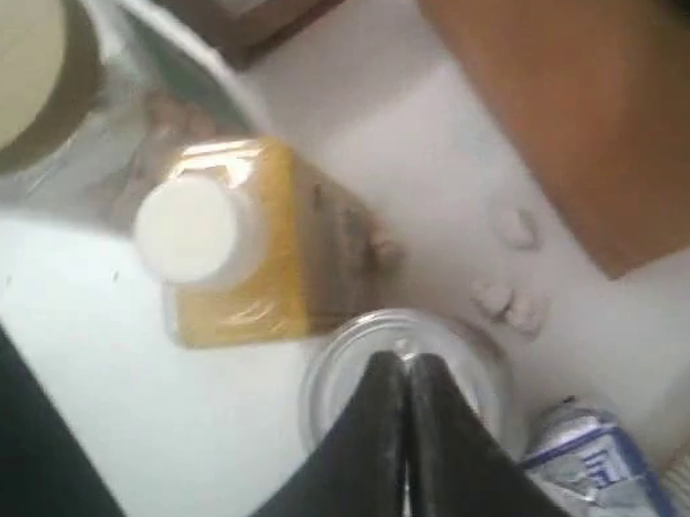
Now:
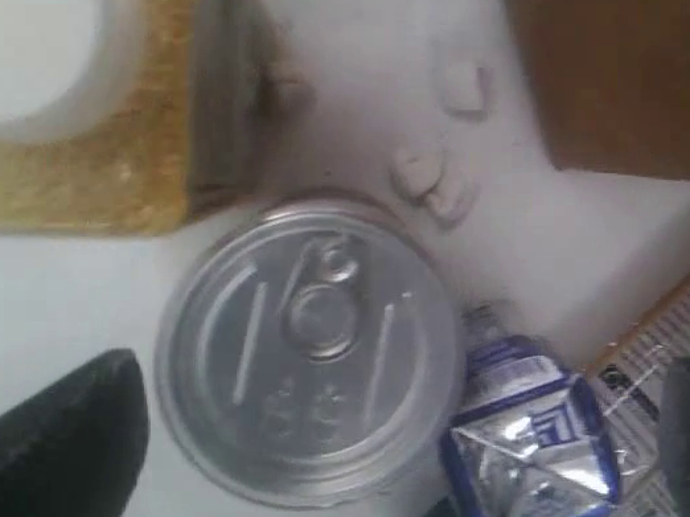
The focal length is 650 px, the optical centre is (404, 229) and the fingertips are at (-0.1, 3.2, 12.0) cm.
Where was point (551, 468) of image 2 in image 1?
[610, 506]
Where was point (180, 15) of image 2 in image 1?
[283, 215]
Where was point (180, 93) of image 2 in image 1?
[293, 257]
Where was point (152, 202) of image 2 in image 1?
[284, 319]
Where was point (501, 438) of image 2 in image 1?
[562, 480]
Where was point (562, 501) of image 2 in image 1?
out of view
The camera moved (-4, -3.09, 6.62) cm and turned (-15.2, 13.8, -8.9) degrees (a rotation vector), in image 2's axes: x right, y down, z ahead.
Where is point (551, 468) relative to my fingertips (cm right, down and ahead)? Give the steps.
Same point in image 1: (610, 506)
Lens distortion: small
Without the rotation = (610, 506) rotated by (15.2, -13.8, 8.9) degrees = (411, 326)
Shift in y = 326 - 468 = -142 px
Pixels from centre = 326 - 229 = 97 px
Depth = (focal length · move down - pixels from centre · move ahead) / shift = (650 · (-3.09) - 97 · 6.62) / (-142) = (-2008.5 - 642.14) / (-142) = -2650.64 / (-142) = 18.7 cm
Right of the camera = (x - centre x) · depth / focal length = (551 - 404) · 18.7 / 650 = 4.2 cm
Down from the camera = (y - centre y) · depth / focal length = (468 - 229) · 18.7 / 650 = 6.9 cm
Offset = (right, down, depth) - fingertips = (4.2, 6.9, 18.7) - (-0.1, 3.2, 12.0) = (4.3, 3.7, 6.7) cm
If I closed now, would that point be between the fingertips? no
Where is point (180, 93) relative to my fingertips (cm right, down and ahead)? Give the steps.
Same point in image 1: (293, 257)
Lens distortion: small
Without the rotation = (293, 257) rotated by (15.2, -13.8, 8.9) degrees = (126, 44)
Shift in x = 126 - 180 = -54 px
Pixels from centre = 126 - 404 = -278 px
Depth = (focal length · move right - pixels from centre · move ahead) / shift = (650 · (-4) - (-278) · 6.62) / (-54) = (-2600 - (-1840.36)) / (-54) = -759.64 / (-54) = 14.1 cm
Right of the camera = (x - centre x) · depth / focal length = (180 - 404) · 14.1 / 650 = -4.9 cm
Down from the camera = (y - centre y) · depth / focal length = (93 - 229) · 14.1 / 650 = -3.0 cm
Offset = (right, down, depth) - fingertips = (-4.9, -3.0, 14.1) - (-0.1, 3.2, 12.0) = (-4.8, -6.2, 2.1) cm
If I closed now, would that point be between the fingertips? no
